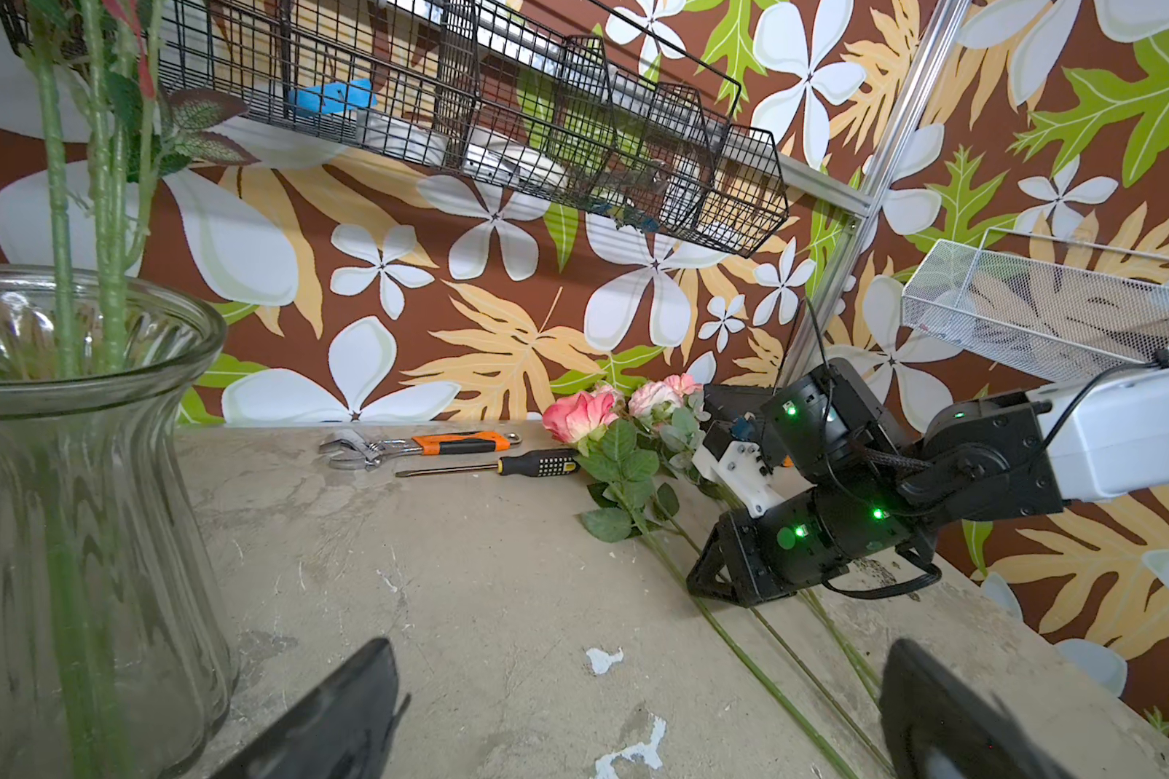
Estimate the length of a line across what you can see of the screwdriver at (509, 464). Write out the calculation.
Real size ≈ 18.3 cm
Opposite edges: (396, 472), (576, 460)
Apparent size = √((576 − 396)² + (472 − 460)²) = 180 px
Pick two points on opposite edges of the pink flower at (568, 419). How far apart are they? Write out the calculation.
Real size ≈ 8.3 cm
Opposite edges: (544, 425), (613, 409)
Apparent size = √((613 − 544)² + (425 − 409)²) = 71 px
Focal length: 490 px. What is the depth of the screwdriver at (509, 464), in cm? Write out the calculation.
Depth = focal length × real size / apparent size = 490 × 18.3 / 180 = 49.8 cm
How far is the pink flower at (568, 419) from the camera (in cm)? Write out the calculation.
Depth = focal length × real size / apparent size = 490 × 8.3 / 71 = 57.3 cm
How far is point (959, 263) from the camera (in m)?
0.694
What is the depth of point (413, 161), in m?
0.358
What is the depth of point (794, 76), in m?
0.656
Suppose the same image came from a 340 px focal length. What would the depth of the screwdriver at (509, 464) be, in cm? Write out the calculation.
Depth = focal length × real size / apparent size = 340 × 18.3 / 180 = 34.6 cm
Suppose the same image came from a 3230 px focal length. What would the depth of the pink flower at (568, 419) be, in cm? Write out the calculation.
Depth = focal length × real size / apparent size = 3230 × 8.3 / 71 = 377.6 cm
